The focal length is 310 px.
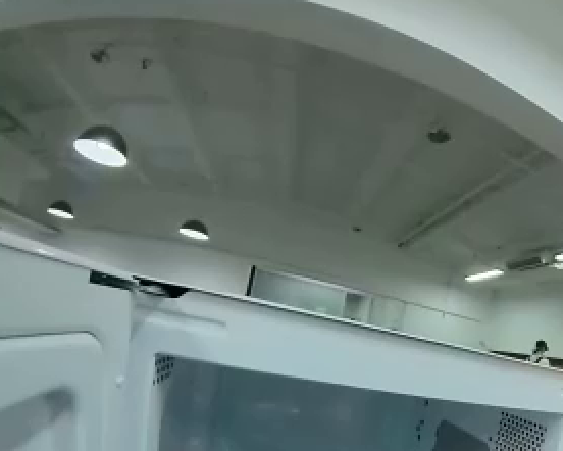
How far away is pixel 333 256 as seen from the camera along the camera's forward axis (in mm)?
5374

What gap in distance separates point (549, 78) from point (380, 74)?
65.32 inches

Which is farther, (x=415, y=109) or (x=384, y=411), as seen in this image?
(x=415, y=109)

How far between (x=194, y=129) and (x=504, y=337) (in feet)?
19.224

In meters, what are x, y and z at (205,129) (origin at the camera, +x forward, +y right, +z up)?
(4.227, -0.975, 1.217)

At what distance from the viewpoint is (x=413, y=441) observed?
326 millimetres

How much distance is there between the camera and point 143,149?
4.912 meters

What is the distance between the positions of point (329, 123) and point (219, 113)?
129.0 centimetres

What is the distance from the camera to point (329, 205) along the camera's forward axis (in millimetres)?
5049

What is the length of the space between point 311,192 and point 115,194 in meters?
3.553

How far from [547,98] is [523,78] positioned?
0.149 meters

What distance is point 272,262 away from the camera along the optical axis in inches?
213.39

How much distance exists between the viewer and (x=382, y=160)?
12.126 feet

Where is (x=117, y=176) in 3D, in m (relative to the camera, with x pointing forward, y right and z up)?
(5.749, -2.879, 0.959)

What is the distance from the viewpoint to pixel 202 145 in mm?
4567

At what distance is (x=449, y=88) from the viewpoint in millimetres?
1237

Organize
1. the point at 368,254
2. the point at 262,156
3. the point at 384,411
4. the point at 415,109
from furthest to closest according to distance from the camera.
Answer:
the point at 368,254
the point at 262,156
the point at 415,109
the point at 384,411

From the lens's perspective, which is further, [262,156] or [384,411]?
[262,156]

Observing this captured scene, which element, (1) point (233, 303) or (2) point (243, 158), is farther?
(2) point (243, 158)

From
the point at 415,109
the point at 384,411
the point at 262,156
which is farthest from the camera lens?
the point at 262,156

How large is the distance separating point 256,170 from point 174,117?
1308 millimetres

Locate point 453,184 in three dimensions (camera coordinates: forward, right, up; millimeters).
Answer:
(3514, 2037, 616)

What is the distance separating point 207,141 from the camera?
4454 millimetres
